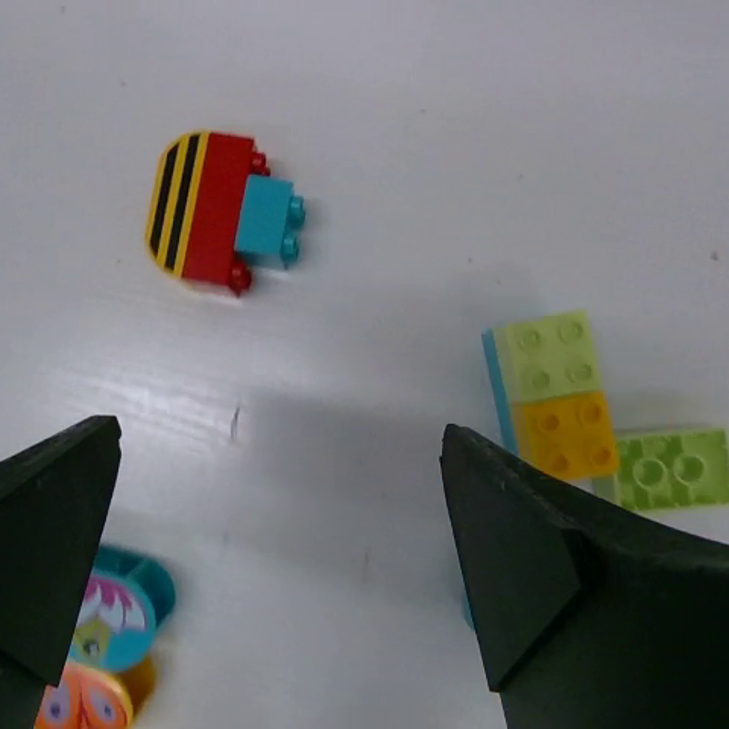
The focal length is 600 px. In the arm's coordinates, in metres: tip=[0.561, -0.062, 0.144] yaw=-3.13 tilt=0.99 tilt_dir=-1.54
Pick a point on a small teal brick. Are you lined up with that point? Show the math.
Small teal brick: at (272, 211)
Going straight down, the gripper lands at: (296, 434)
Gap right in the picture ≈ -0.008 m
Gap up in the picture ≈ 0.088 m
Picture right, in the arm's axes = (cos(yaw), sin(yaw)) = (cos(-3.13), sin(-3.13)) = (-1.000, -0.012)
Picture up, in the arm's axes = (-sin(yaw), cos(yaw)) = (0.012, -1.000)
Move = gap right × picture right + gap up × picture up = -0.008 × (-1.000, -0.012) + 0.088 × (0.012, -1.000) = (0.009, -0.088) m
Target = tip + move = (0.561, -0.062) + (0.009, -0.088) = (0.570, -0.150) m
Length of the move = √(0.009² + (-0.088)²) = 0.088 m
Lined up (within 0.02 m)? 0.088 ≥ 0.02, so no
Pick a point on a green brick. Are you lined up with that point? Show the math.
Green brick: at (549, 360)
Going straight down, the gripper lands at: (296, 434)
Gap right in the picture ≈ 0.097 m
Gap up in the picture ≈ 0.028 m
Picture right, in the arm's axes = (cos(yaw), sin(yaw)) = (cos(-3.13), sin(-3.13)) = (-1.000, -0.012)
Picture up, in the arm's axes = (-sin(yaw), cos(yaw)) = (0.012, -1.000)
Move = gap right × picture right + gap up × picture up = 0.097 × (-1.000, -0.012) + 0.028 × (0.012, -1.000) = (-0.097, -0.029) m
Target = tip + move = (0.561, -0.062) + (-0.097, -0.029) = (0.464, -0.091) m
Length of the move = √((-0.097)² + (-0.029)²) = 0.101 m
Lined up (within 0.02 m)? 0.101 ≥ 0.02, so no
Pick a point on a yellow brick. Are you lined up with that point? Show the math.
Yellow brick: at (565, 436)
Going straight down, the gripper lands at: (296, 434)
Gap right in the picture ≈ 0.103 m
Gap up in the picture ≈ 0.000 m
Picture right, in the arm's axes = (cos(yaw), sin(yaw)) = (cos(-3.13), sin(-3.13)) = (-1.000, -0.012)
Picture up, in the arm's axes = (-sin(yaw), cos(yaw)) = (0.012, -1.000)
Move = gap right × picture right + gap up × picture up = 0.103 × (-1.000, -0.012) + 0.000 × (0.012, -1.000) = (-0.103, -0.001) m
Target = tip + move = (0.561, -0.062) + (-0.103, -0.001) = (0.458, -0.063) m
Length of the move = √((-0.103)² + (-0.001)²) = 0.103 m
Lined up (within 0.02 m)? 0.103 ≥ 0.02, so no
